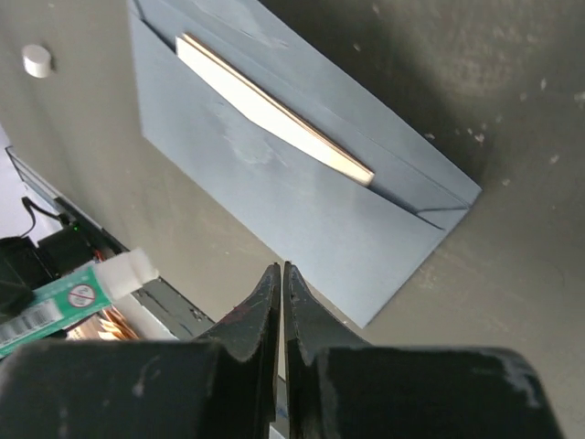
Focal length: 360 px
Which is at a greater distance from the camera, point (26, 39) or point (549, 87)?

point (26, 39)

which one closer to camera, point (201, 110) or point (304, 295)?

point (304, 295)

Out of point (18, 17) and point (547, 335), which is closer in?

point (547, 335)

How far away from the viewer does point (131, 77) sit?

~254 mm

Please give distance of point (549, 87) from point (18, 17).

~431 mm

